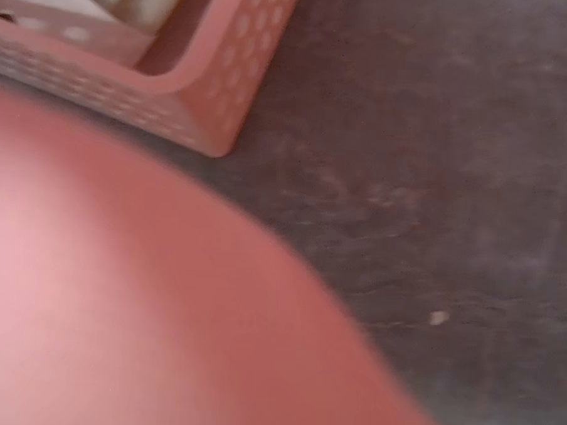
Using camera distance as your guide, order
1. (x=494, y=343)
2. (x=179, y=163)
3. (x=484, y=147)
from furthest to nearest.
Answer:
(x=179, y=163) > (x=484, y=147) > (x=494, y=343)

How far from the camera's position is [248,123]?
238 millimetres

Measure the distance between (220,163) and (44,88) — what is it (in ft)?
0.38

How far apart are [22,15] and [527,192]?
0.839ft

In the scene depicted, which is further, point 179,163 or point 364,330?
point 179,163

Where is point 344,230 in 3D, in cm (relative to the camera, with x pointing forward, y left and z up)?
(21.4, -3.1, -0.9)

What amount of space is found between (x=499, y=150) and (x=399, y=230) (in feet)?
0.21

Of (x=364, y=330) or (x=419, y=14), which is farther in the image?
(x=419, y=14)

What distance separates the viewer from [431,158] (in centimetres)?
21.7

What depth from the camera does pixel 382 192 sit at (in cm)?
21.6

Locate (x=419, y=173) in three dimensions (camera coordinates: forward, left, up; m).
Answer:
(0.216, -0.070, 0.018)

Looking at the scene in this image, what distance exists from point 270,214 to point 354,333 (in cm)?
7.1

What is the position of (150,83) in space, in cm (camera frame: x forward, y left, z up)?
(15.4, 4.7, 4.2)

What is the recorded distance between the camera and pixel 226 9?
0.16 metres

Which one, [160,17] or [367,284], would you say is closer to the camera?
[367,284]

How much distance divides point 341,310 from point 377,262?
0.094 feet

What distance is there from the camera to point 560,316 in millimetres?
188

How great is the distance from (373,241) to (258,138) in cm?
8.2

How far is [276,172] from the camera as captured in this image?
227mm

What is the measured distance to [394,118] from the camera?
226mm

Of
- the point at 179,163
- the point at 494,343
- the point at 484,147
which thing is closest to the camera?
the point at 494,343

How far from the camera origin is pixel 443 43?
233 mm

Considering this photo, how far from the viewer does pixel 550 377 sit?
182 mm
